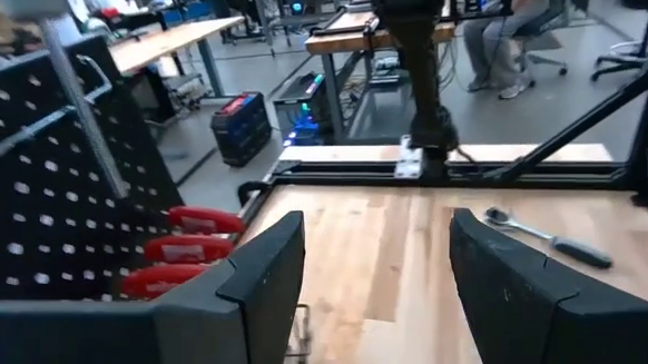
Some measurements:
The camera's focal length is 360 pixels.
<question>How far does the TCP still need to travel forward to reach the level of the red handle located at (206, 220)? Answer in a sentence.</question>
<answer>Depth-wise, along the approach, the red handle located at (206, 220) lies in front of the fingers by 19.7 cm.</answer>
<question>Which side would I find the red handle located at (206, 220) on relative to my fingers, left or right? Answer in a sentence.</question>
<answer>The red handle located at (206, 220) lies to the gripper's left.</answer>
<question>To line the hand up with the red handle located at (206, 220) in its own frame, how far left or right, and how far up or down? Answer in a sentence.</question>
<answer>The sideways and vertical offset from the gripper's axis to the red handle located at (206, 220) is 13.9 cm left and 10.4 cm down.</answer>
